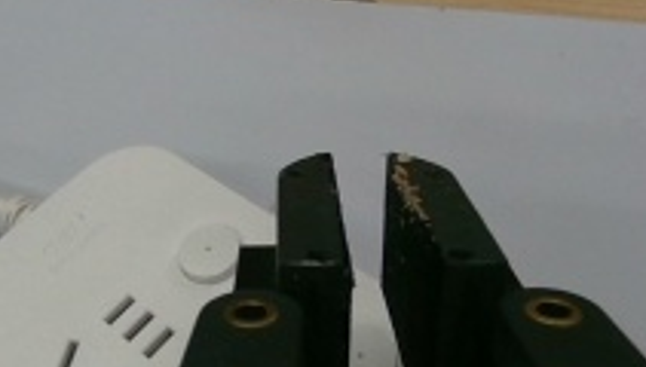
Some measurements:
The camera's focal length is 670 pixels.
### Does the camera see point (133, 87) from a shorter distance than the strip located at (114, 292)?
No.

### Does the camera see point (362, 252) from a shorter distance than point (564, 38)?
Yes.

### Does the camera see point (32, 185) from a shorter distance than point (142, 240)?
No.

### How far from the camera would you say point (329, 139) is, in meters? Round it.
0.21

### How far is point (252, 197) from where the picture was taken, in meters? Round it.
0.20

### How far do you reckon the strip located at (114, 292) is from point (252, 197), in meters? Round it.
0.06

